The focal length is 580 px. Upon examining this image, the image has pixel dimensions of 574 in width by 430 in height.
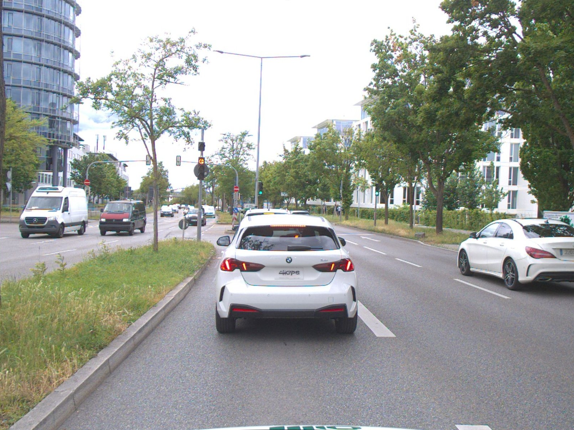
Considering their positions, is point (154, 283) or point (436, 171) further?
point (436, 171)

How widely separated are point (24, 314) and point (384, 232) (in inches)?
1247

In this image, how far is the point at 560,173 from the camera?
1236 inches

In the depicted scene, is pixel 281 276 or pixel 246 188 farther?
pixel 246 188

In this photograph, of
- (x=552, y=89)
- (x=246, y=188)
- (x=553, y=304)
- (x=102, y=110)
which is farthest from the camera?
(x=246, y=188)

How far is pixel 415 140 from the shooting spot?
3206 cm

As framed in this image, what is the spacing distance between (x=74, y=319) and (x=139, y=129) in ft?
34.0

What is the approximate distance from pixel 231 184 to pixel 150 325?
191 ft

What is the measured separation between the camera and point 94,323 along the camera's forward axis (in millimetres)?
6056

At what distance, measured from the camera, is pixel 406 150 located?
3257 cm

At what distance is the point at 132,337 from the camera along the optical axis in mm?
6439

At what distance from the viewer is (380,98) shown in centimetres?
3175

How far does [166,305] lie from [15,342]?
120 inches

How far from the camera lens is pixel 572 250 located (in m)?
10.7

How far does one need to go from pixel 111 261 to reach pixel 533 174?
27.7m

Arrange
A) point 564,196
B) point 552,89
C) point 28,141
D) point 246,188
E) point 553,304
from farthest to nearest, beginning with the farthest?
point 246,188 → point 28,141 → point 564,196 → point 552,89 → point 553,304

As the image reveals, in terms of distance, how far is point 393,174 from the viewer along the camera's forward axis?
38.1 m

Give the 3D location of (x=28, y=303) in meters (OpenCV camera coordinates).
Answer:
(-3.15, 1.03, 7.05)

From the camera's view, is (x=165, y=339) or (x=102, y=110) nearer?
(x=165, y=339)

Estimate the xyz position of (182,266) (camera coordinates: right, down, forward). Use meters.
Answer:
(-2.33, 1.10, 12.93)

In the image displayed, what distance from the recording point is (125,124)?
16541 millimetres

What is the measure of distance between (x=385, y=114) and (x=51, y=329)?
29834mm

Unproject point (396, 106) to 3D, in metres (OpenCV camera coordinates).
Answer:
(6.39, -6.07, 33.87)
